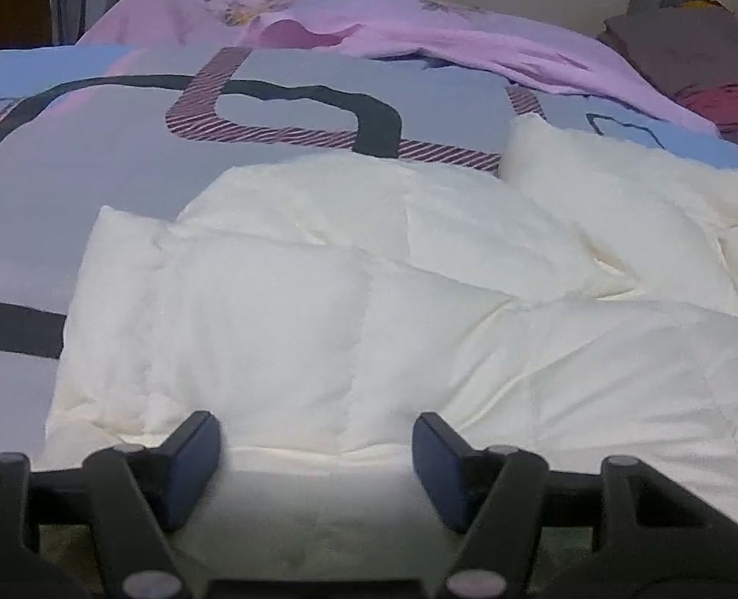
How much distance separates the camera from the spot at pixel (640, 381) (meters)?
0.155m
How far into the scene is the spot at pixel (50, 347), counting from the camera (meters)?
0.174m
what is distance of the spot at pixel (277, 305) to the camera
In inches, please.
6.0in
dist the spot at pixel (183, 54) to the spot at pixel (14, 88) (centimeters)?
13.7cm
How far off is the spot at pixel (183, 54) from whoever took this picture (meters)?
0.389m
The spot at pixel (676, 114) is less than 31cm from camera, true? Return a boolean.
false
